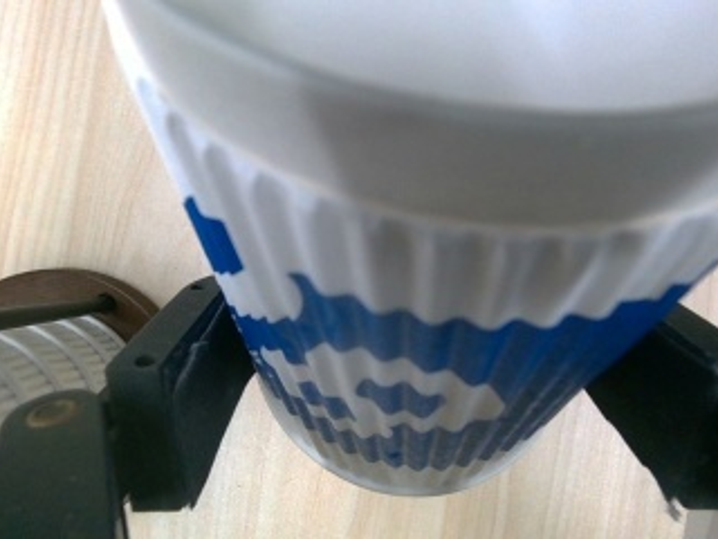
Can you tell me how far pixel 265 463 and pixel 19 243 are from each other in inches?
5.69

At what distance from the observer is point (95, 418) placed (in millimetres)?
66

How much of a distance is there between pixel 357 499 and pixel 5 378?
0.468 ft

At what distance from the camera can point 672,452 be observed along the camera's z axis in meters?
0.066

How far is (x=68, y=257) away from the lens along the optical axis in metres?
0.212

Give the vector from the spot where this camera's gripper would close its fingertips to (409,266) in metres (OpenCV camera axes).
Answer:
(-0.007, -0.007, -0.066)

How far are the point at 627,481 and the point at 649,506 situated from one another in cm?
1.5

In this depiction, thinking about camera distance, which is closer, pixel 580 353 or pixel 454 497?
pixel 580 353

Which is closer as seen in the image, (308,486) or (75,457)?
(75,457)

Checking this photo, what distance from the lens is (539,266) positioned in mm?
46

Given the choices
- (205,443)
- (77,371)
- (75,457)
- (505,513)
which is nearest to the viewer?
(75,457)

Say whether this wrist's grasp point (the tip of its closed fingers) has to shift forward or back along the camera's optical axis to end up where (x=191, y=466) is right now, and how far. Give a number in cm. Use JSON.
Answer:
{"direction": "back", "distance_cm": 3.5}

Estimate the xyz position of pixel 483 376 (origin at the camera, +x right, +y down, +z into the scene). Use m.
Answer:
(0.015, 0.013, 0.060)

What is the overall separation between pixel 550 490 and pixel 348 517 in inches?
3.52

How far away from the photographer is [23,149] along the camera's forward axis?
0.212 metres

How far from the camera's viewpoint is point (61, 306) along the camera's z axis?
0.547 ft

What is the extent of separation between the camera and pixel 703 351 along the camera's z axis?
6.1 centimetres

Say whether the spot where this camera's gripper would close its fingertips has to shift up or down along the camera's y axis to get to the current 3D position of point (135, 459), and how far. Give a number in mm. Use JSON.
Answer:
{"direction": "down", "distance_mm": 21}

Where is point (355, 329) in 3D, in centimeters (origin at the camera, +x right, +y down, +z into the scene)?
(0.0, 0.7, 5.5)

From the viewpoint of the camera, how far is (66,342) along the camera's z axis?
170 millimetres

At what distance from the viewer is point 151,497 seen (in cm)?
7.4

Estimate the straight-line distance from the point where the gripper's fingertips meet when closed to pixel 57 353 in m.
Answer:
0.125

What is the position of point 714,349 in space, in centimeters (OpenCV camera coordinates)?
(4.6, 1.0, 6.1)

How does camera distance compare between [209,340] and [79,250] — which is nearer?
[209,340]

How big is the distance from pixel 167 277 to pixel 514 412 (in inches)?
6.98

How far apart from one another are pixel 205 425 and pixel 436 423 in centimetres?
3.9

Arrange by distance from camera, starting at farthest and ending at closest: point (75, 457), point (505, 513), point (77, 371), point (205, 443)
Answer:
1. point (505, 513)
2. point (77, 371)
3. point (205, 443)
4. point (75, 457)
